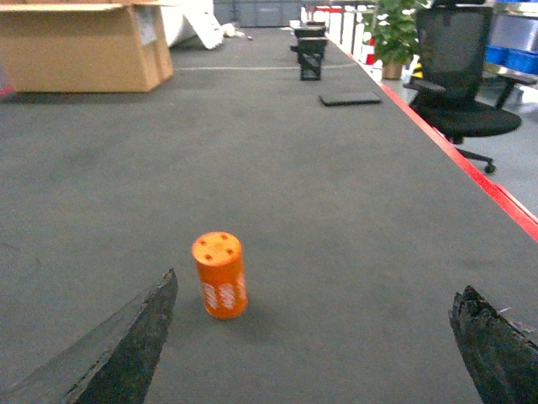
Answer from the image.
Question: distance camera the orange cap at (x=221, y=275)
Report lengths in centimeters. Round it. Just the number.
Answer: 31

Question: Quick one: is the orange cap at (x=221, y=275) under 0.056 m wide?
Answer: Yes.

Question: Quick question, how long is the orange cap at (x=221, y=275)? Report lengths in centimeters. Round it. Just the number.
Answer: 9

